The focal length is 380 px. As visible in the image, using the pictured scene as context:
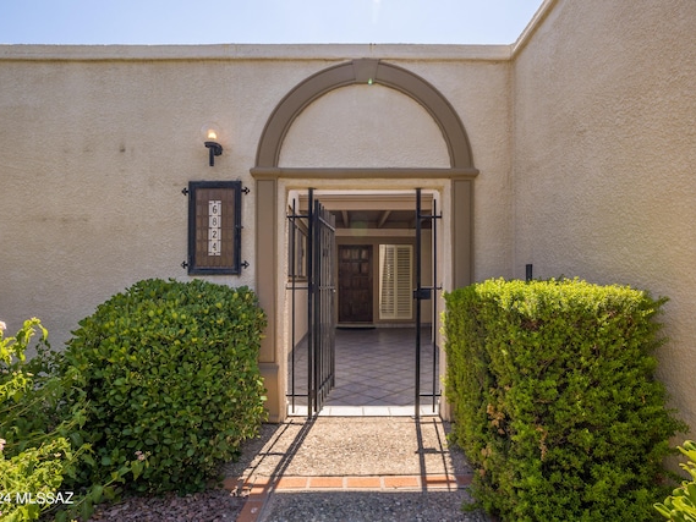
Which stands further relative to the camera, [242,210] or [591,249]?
[242,210]

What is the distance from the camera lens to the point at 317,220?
4027mm

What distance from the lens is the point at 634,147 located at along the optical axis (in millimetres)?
2200

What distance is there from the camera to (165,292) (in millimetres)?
3201

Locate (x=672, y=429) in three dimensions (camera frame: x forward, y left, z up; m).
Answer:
(1.81, -1.59, -0.83)

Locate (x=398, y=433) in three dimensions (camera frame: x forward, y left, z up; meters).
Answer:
(3.39, -0.46, -1.55)

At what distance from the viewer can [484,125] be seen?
368 centimetres

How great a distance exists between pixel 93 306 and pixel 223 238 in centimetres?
144

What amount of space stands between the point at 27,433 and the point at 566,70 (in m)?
4.35

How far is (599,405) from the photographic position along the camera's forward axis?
1.77 m

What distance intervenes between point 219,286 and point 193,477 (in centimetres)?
151

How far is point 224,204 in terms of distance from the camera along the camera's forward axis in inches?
146

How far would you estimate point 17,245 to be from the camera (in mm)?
3769

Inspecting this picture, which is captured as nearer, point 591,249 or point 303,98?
point 591,249

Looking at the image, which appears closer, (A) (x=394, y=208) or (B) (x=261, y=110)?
(B) (x=261, y=110)

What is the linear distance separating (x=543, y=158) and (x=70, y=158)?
4.39m

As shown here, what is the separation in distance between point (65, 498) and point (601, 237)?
371cm

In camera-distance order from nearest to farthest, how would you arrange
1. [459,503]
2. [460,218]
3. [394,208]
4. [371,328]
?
[459,503]
[460,218]
[394,208]
[371,328]

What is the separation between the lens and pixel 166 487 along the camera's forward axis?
248cm

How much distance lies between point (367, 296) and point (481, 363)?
27.3ft

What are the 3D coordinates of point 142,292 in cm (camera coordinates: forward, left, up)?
(321, 171, -27)

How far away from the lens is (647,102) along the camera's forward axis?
210 centimetres

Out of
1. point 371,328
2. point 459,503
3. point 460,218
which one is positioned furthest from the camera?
point 371,328
